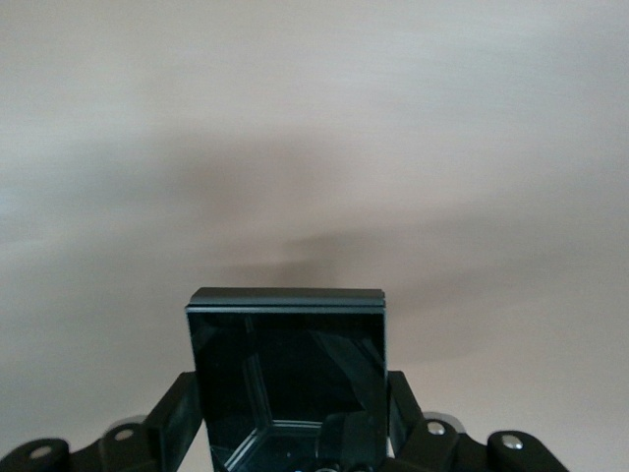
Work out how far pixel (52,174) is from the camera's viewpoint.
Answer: It's roughly 18.4 cm from the lens.
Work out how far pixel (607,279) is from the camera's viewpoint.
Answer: It's roughly 22.1 cm from the lens.
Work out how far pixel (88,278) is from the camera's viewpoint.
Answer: It's roughly 20.1 cm from the lens.
